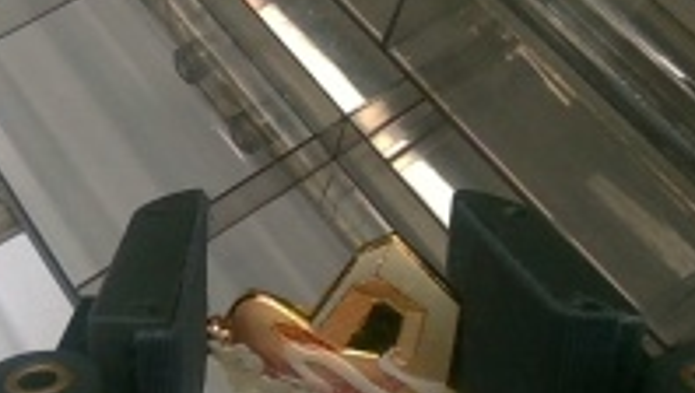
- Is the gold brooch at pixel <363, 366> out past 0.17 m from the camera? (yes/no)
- no
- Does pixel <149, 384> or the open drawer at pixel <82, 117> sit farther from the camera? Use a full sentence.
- Of the pair pixel <149, 384> and the open drawer at pixel <82, 117>, the one farther out is the open drawer at pixel <82, 117>.
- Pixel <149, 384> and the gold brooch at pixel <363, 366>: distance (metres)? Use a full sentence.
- From pixel <149, 384> to the gold brooch at pixel <363, 366> it is 0.026 m.
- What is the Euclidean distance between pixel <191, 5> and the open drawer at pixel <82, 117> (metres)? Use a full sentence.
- Between pixel <191, 5> and the open drawer at pixel <82, 117>, the distance is 0.044 m.
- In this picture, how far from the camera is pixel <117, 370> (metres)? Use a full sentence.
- The camera sees pixel <117, 370> at a depth of 0.066 m.
